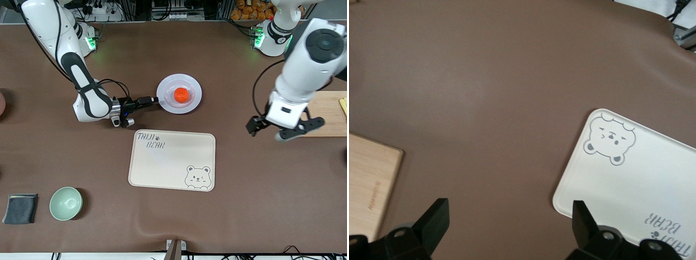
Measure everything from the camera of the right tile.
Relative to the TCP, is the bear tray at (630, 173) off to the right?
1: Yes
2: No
1
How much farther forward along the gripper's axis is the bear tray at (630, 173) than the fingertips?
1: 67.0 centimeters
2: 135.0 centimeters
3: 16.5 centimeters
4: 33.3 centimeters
4
